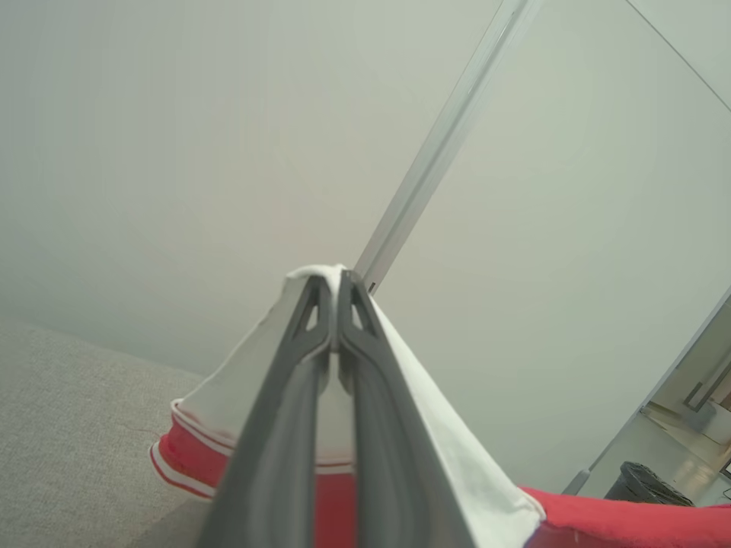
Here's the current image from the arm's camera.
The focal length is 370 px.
How far into the scene is the point at <151, 207>, counting from the camera (centimetres)?
Answer: Around 60.0cm.
how about the point at <89, 151>, is it farther than 29cm from the camera
Answer: Yes.
how far is the point at <467, 319> from the point at <151, 207> in real life
(in centimetres)
Answer: Around 71.6cm.
How far is the point at <371, 233> away from the point at <89, 151> (centimetres)?
Answer: Around 51.9cm.
What's the camera's distance to the point at <474, 173> (centimetres)?
Answer: Around 78.0cm.
If I'm looking through this camera, how far away is the point at <371, 233> (centimetres)?
Answer: Around 74.8cm.
